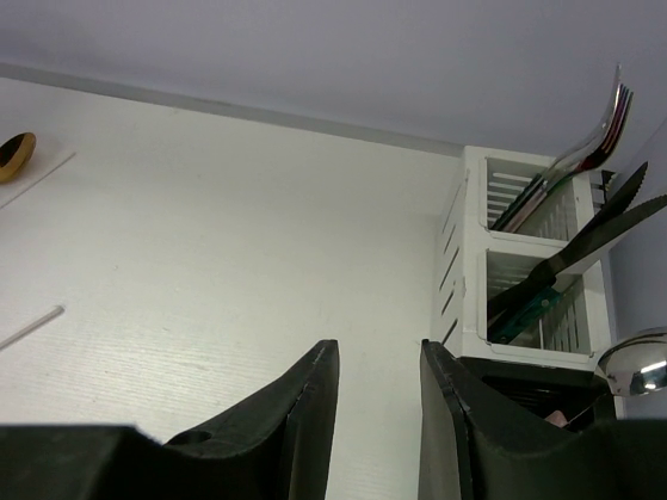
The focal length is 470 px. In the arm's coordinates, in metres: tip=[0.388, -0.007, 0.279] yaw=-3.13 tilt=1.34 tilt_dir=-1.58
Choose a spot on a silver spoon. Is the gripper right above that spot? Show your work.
Silver spoon: pixel (650, 359)
Going straight down, the gripper lands at: (343, 464)
Error right in the image ≈ 0.180 m
Error up in the image ≈ 0.043 m
Image right, in the arm's axes = (cos(yaw), sin(yaw)) = (cos(-3.13), sin(-3.13)) = (-1.000, -0.012)
Image up, in the arm's axes = (-sin(yaw), cos(yaw)) = (0.012, -1.000)
Move = error right × image right + error up × image up = 0.180 × (-1.000, -0.012) + 0.043 × (0.012, -1.000) = (-0.179, -0.045) m
Goal = tip + move = (0.388, -0.007) + (-0.179, -0.045) = (0.209, -0.052) m
Distance to move = √((-0.179)² + (-0.045)²) = 0.185 m
Lined up (within 0.02 m)? 0.185 ≥ 0.02, so no
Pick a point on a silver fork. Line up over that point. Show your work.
Silver fork: pixel (591, 136)
Going straight down, the gripper lands at: (343, 464)
Error right in the image ≈ 0.179 m
Error up in the image ≈ 0.225 m
Image right, in the arm's axes = (cos(yaw), sin(yaw)) = (cos(-3.13), sin(-3.13)) = (-1.000, -0.012)
Image up, in the arm's axes = (-sin(yaw), cos(yaw)) = (0.012, -1.000)
Move = error right × image right + error up × image up = 0.179 × (-1.000, -0.012) + 0.225 × (0.012, -1.000) = (-0.176, -0.227) m
Goal = tip + move = (0.388, -0.007) + (-0.176, -0.227) = (0.212, -0.234) m
Distance to move = √((-0.176)² + (-0.227)²) = 0.287 m
Lined up already (within 0.02 m)? 0.287 ≥ 0.02, so no
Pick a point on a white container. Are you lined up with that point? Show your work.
White container: pixel (525, 264)
Going straight down, the gripper lands at: (343, 464)
Error right in the image ≈ 0.130 m
Error up in the image ≈ 0.133 m
Image right, in the arm's axes = (cos(yaw), sin(yaw)) = (cos(-3.13), sin(-3.13)) = (-1.000, -0.012)
Image up, in the arm's axes = (-sin(yaw), cos(yaw)) = (0.012, -1.000)
Move = error right × image right + error up × image up = 0.130 × (-1.000, -0.012) + 0.133 × (0.012, -1.000) = (-0.128, -0.135) m
Goal = tip + move = (0.388, -0.007) + (-0.128, -0.135) = (0.260, -0.142) m
Distance to move = √((-0.128)² + (-0.135)²) = 0.186 m
Lined up (within 0.02 m)? 0.186 ≥ 0.02, so no
